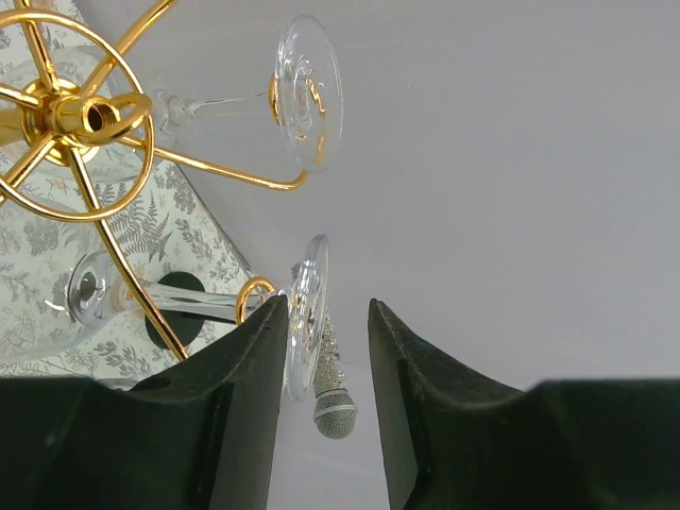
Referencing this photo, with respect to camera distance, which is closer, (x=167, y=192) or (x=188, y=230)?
(x=167, y=192)

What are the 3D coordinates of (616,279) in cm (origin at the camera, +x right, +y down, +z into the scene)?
(38.1, 2.8, 55.0)

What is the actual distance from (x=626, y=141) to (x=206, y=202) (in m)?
0.57

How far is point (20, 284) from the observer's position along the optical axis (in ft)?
1.34

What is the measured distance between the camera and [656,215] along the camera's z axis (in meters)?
0.46

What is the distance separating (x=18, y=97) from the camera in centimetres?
10.7

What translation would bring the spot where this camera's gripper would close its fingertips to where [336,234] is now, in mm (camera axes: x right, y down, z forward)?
(9, -57, 511)

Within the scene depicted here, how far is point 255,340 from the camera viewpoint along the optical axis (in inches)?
4.04

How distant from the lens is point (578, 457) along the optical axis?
3.1 centimetres

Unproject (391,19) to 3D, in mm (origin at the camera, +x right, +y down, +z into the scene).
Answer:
(55, -220, 381)

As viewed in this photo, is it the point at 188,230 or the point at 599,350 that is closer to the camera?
the point at 188,230

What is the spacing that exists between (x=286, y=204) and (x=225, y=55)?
23.1cm

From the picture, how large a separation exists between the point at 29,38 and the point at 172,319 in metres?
0.52

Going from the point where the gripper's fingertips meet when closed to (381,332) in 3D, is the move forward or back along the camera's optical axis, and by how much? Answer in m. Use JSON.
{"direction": "back", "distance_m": 0.035}

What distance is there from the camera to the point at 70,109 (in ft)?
0.36

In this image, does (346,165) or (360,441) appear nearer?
(346,165)

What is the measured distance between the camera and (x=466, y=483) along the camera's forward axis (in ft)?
0.17

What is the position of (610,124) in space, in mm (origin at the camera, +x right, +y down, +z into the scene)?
(270, -130, 399)

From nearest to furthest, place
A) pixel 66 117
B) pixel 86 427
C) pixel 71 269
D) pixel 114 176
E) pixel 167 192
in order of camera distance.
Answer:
1. pixel 86 427
2. pixel 66 117
3. pixel 71 269
4. pixel 114 176
5. pixel 167 192

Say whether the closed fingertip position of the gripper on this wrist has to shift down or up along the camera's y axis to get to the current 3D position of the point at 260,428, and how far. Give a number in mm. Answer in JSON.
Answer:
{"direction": "down", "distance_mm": 23}

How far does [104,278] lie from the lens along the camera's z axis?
19.67 inches

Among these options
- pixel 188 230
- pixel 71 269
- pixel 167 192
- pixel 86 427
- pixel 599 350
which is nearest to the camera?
pixel 86 427

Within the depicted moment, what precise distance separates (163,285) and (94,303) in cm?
10.3

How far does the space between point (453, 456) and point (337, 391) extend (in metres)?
0.43

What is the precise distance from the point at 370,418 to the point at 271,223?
1.762ft

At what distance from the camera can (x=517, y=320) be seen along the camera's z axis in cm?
69.9

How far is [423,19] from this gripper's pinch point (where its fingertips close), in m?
0.34
